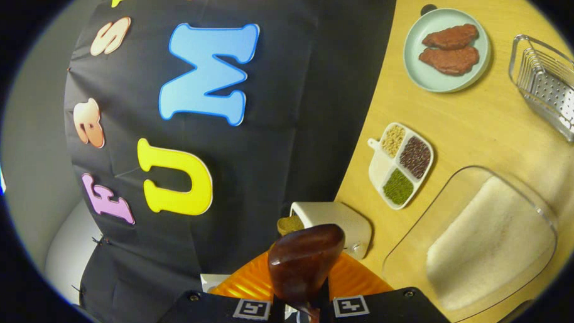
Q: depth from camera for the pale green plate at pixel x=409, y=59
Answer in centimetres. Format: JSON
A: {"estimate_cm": 30.3}
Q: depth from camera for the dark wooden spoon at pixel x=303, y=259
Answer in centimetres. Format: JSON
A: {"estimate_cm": 6.9}
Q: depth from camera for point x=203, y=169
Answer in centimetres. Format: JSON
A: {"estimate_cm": 64.1}
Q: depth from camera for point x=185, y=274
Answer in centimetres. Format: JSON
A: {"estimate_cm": 81.9}
